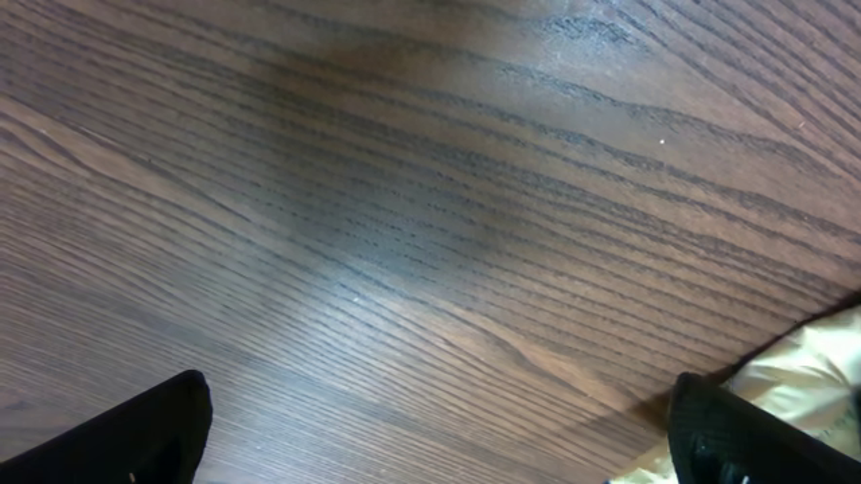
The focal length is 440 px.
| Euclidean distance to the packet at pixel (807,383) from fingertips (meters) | 0.204 |
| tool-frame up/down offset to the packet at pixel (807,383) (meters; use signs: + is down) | 0.073 |
